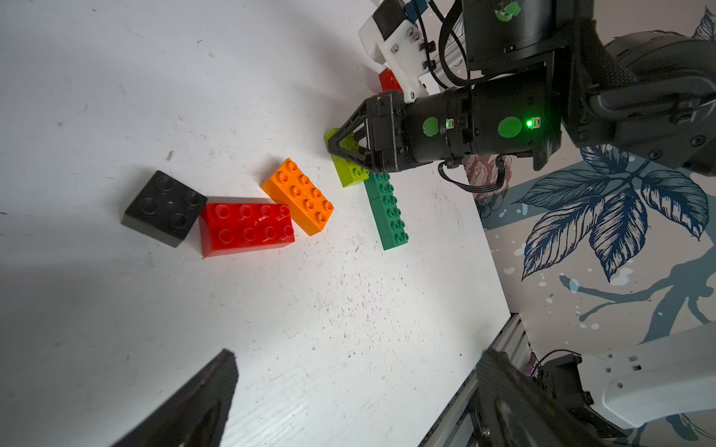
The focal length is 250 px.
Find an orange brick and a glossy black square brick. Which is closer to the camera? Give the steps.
Orange brick: pixel (289, 187), depth ≈ 22.1 cm
Glossy black square brick: pixel (162, 211), depth ≈ 14.8 cm
Comparison: 14.8 < 22.1
Answer: glossy black square brick
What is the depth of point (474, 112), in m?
0.20
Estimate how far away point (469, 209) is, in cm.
62.5
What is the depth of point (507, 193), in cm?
68.3
